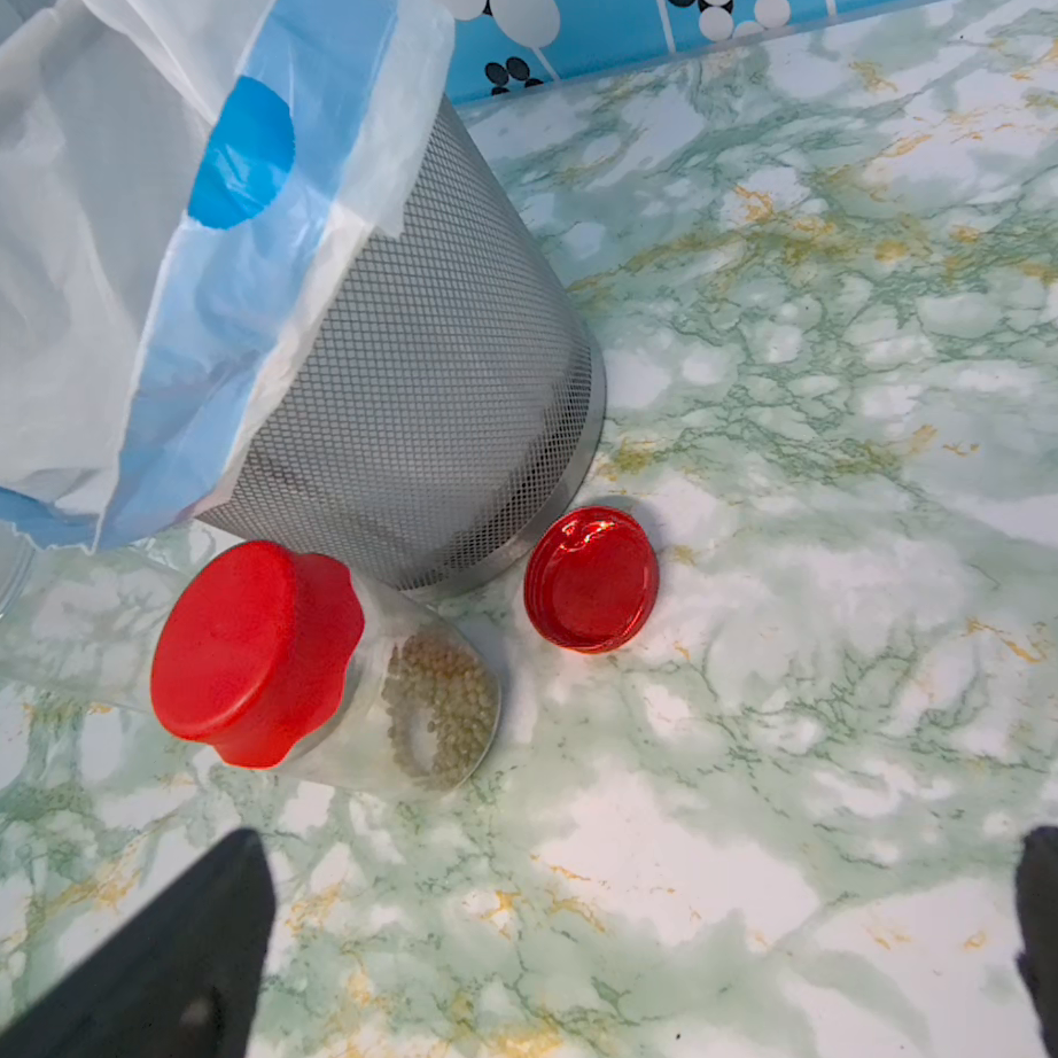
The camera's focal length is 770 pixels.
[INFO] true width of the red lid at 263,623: 6.8 cm
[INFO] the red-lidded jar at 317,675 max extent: 13.7 cm
